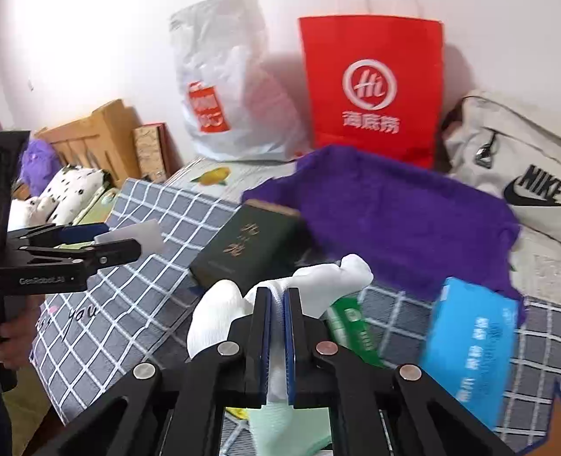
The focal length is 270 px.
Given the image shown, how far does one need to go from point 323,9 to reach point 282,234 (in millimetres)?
458

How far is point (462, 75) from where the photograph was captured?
1.188 ft

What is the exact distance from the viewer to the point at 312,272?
14.8cm

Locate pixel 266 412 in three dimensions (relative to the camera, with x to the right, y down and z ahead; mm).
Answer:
(-8, 103, 125)

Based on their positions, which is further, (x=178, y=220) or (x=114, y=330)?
(x=178, y=220)

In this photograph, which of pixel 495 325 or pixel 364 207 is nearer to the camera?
pixel 495 325

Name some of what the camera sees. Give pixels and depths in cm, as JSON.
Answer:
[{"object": "dark green box", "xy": [245, 244], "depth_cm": 28.2}, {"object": "blue tissue pack", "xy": [467, 344], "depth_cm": 16.8}, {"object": "sponge", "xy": [140, 235], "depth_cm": 20.7}, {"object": "green packet", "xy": [354, 327], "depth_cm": 24.6}, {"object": "white glove", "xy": [315, 279], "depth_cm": 14.4}]

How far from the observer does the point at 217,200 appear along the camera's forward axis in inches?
16.56

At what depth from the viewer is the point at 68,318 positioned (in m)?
0.292

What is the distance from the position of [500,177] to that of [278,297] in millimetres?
399

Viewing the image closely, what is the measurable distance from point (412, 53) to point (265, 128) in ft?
0.926

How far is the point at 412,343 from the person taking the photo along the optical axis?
235 millimetres

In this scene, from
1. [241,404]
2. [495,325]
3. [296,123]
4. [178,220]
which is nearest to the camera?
[241,404]

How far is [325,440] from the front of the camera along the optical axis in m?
0.118

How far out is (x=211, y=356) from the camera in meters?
0.071

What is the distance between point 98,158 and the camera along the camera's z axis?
1014 mm

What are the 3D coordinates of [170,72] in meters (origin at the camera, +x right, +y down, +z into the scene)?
(-0.322, -0.458, 0.647)

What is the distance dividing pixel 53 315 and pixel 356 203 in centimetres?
51.8
